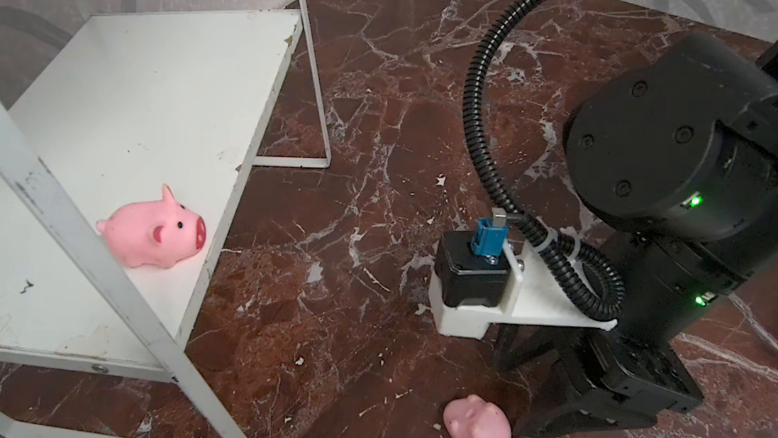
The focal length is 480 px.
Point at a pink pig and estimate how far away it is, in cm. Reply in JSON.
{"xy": [153, 233], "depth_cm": 23.0}
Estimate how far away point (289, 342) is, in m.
0.39
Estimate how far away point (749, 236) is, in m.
0.21
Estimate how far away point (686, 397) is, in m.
0.24
